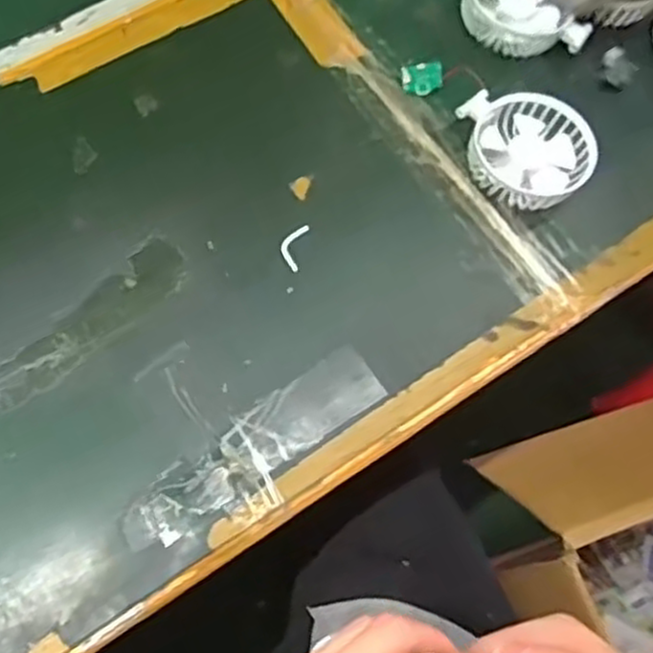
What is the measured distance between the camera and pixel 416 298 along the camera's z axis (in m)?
0.558

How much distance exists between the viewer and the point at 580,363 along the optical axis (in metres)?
1.299

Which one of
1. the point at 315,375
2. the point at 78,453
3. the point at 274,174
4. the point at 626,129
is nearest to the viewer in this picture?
the point at 78,453

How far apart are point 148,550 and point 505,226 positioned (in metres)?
0.349

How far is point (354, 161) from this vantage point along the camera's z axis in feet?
1.925

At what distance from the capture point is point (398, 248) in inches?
22.27

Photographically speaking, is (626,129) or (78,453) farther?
(626,129)

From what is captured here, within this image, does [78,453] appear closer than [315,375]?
Yes

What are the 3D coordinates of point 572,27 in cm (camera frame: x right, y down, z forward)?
(19.0, -23.8, 62.7)

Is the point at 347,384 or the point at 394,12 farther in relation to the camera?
the point at 394,12

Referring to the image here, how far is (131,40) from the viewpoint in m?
0.599

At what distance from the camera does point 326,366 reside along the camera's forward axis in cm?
52.5

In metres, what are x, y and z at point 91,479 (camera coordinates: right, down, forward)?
(-0.155, 0.100, 0.469)

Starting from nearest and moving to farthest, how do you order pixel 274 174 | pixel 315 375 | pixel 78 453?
pixel 78 453 < pixel 315 375 < pixel 274 174

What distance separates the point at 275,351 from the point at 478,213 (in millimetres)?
192

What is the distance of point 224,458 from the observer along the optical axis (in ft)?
1.602

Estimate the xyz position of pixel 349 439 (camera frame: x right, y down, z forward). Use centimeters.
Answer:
(1.3, 7.6, 50.5)

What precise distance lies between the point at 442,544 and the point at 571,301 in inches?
8.88

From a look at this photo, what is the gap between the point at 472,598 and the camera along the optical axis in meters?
0.590

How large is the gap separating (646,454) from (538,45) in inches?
21.26

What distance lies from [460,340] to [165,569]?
261 millimetres

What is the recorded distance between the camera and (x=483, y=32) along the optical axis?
631mm

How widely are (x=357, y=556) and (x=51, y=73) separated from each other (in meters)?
0.464
